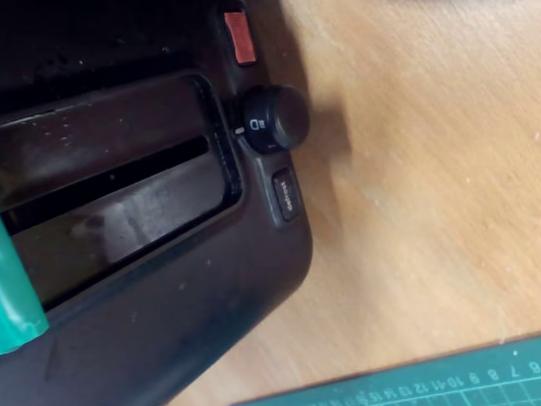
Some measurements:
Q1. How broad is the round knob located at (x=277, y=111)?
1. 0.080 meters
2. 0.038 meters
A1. 2

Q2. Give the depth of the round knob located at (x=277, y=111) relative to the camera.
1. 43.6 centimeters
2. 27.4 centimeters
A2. 2

